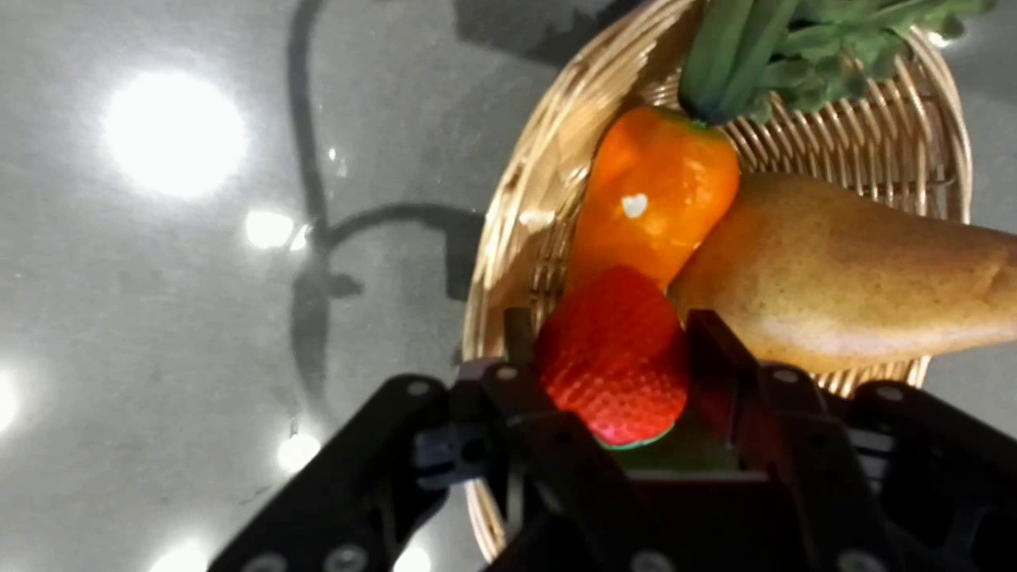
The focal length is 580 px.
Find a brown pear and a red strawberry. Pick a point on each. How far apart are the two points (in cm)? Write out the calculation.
Brown pear: pixel (857, 271), depth ≈ 15.5 cm
Red strawberry: pixel (615, 353), depth ≈ 14.5 cm
Difference across the image ≈ 6.9 cm
Depth difference = 15.5 − 14.5 = 1.0 cm
Total distance = √(difference across the image² + depth difference²) = √(6.9² + 1.0²) = 7.0 cm
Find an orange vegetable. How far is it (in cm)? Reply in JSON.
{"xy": [659, 191], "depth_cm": 16.3}
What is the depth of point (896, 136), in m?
0.18
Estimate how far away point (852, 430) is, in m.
0.12
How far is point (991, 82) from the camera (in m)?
0.23
